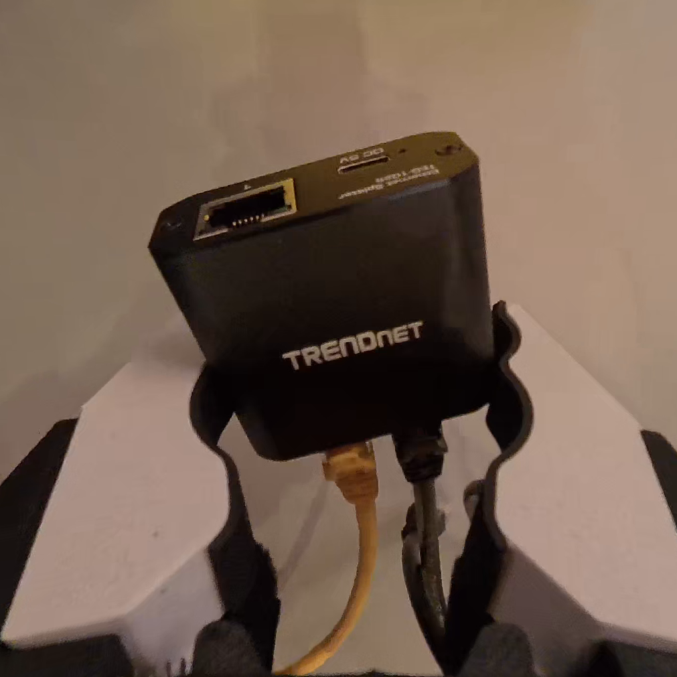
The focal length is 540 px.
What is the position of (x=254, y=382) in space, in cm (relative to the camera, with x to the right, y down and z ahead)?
(-1.5, 0.8, 10.0)

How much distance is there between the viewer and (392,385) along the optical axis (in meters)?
0.102

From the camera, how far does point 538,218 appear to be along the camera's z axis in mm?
283

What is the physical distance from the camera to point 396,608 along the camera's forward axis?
228 mm

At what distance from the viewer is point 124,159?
0.878ft

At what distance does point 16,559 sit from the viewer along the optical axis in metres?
0.069

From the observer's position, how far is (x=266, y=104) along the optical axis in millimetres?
283

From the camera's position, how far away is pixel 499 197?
28.3 cm

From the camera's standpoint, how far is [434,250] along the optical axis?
8.7 centimetres

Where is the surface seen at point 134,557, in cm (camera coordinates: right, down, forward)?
(-2.5, 2.8, 6.9)

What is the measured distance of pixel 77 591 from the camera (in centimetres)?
6.5
